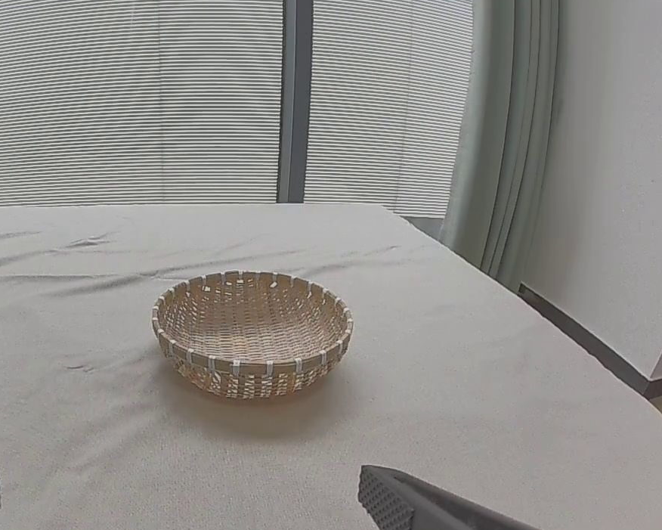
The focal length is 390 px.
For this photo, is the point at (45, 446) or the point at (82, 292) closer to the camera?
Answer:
Comparing how far the point at (45, 446) and the point at (82, 292) are from the camera, the nearer is the point at (45, 446).
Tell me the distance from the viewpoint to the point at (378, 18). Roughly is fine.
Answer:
The point at (378, 18) is at a depth of 1419 millimetres.
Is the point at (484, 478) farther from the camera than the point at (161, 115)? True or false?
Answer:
False.
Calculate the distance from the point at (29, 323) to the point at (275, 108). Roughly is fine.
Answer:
As the crow flies, the point at (29, 323) to the point at (275, 108) is 1262 millimetres.
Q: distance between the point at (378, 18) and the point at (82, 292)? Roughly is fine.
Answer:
The 3D distance between the point at (378, 18) and the point at (82, 292) comes to 1429 millimetres.
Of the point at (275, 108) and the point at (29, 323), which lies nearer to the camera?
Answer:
Checking the point at (275, 108) against the point at (29, 323), the one with less depth is the point at (29, 323).
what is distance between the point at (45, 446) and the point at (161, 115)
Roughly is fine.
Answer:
The real-world distance between the point at (45, 446) and the point at (161, 115) is approximately 1340 millimetres.
